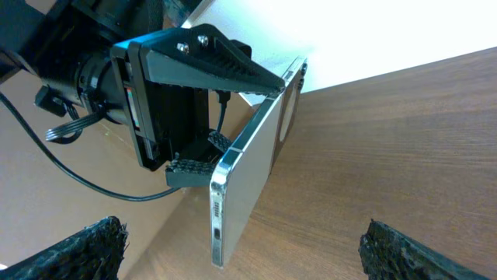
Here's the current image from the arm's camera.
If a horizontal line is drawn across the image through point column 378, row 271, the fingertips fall above it.
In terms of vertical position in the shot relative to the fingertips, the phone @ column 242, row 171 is further up.
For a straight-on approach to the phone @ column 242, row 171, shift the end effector 0.002m left and 0.009m up.
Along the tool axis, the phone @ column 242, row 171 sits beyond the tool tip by 0.028m.
